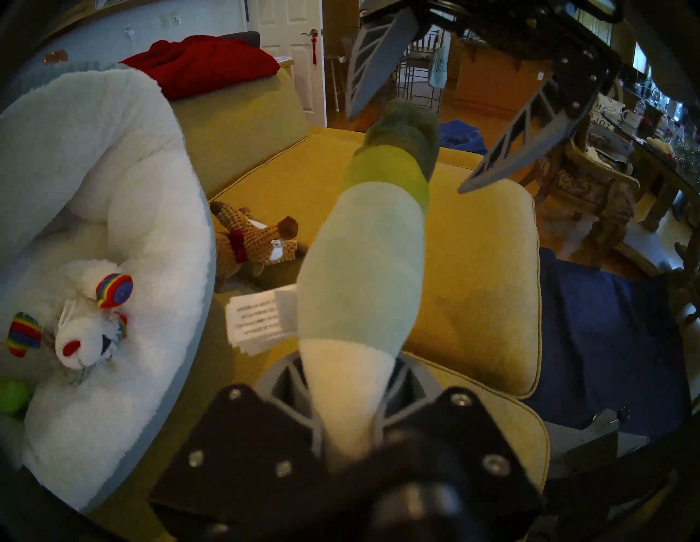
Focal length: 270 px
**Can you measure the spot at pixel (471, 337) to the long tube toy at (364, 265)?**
around 33.3 cm

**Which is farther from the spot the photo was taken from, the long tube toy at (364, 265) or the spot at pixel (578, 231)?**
the spot at pixel (578, 231)

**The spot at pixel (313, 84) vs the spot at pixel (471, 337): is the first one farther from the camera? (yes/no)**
yes

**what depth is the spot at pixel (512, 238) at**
around 48.7 cm

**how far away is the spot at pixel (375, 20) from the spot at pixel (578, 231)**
around 212.5 cm

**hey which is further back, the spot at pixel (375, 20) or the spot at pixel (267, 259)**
the spot at pixel (267, 259)

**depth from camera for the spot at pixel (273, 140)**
around 70.1 cm

